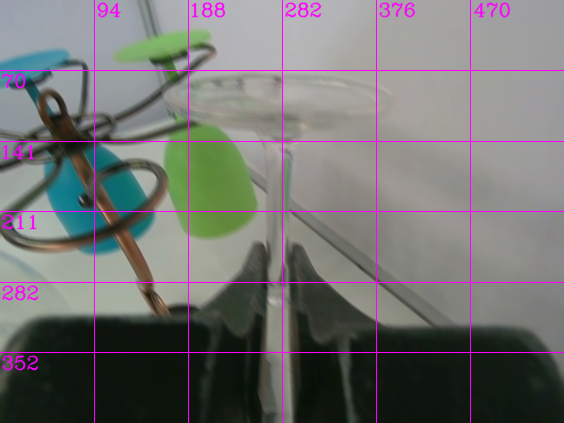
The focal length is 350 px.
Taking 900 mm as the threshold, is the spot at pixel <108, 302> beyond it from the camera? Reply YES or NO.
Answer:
NO
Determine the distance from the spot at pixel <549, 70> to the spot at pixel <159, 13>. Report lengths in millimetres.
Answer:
approximately 855 mm
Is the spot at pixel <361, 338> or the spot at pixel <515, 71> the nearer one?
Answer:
the spot at pixel <361, 338>
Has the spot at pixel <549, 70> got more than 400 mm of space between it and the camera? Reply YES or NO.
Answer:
NO
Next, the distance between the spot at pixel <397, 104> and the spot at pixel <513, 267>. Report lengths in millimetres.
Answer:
approximately 217 mm
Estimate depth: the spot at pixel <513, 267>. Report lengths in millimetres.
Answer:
approximately 363 mm
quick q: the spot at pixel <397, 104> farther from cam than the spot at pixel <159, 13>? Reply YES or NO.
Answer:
NO
